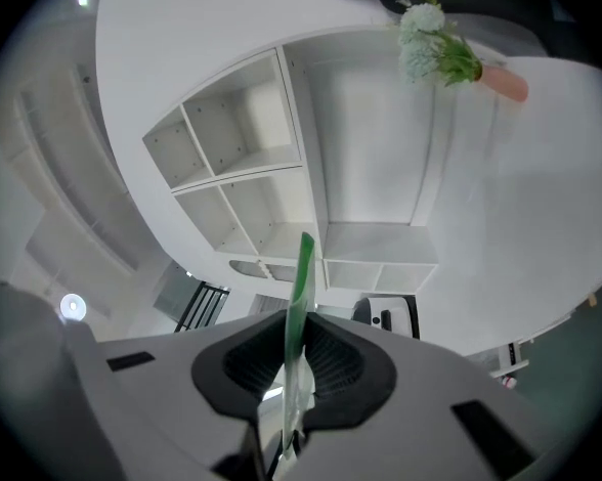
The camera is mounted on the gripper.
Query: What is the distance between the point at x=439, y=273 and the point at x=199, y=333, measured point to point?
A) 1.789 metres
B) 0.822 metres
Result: B)
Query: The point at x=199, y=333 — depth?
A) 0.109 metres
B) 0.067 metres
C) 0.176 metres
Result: B)
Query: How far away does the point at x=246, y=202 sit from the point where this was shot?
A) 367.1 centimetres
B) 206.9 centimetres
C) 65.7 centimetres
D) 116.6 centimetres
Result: C)
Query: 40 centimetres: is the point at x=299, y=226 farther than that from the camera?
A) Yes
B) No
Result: A)
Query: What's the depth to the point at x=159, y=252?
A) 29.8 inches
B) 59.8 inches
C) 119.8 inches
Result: C)
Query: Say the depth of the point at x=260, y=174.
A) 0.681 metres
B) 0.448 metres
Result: B)
